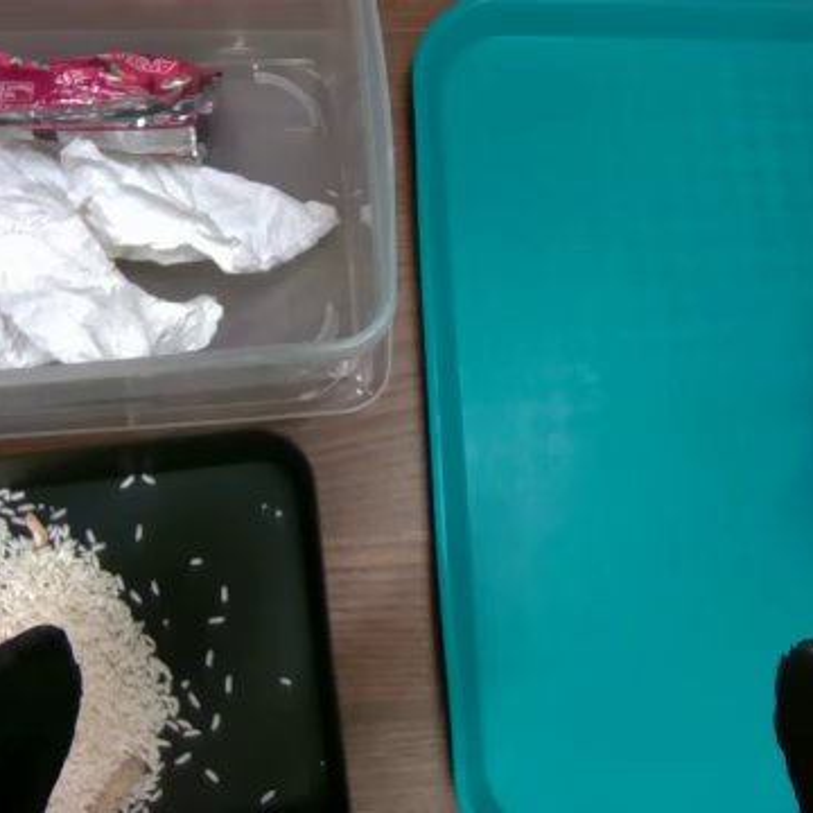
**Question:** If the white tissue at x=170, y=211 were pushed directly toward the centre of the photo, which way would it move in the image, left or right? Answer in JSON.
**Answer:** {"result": "right"}

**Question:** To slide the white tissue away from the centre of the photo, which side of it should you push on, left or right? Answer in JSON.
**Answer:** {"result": "right"}

